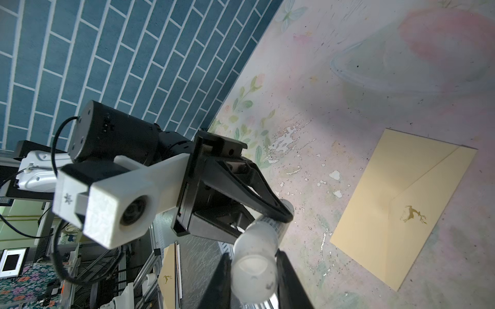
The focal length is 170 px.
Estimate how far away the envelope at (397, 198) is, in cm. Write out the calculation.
Physical size ≈ 22.2 cm
Opposite edges: (361, 264), (431, 139)
Size in pixels = sqrt((431 - 361)^2 + (264 - 139)^2) = 143 px
Distance from the camera = focal length * physical size / size in pixels = 170 * 22.2 / 143 = 26.4 cm
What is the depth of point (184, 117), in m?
0.71
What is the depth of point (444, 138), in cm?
26.3
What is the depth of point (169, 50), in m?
0.55
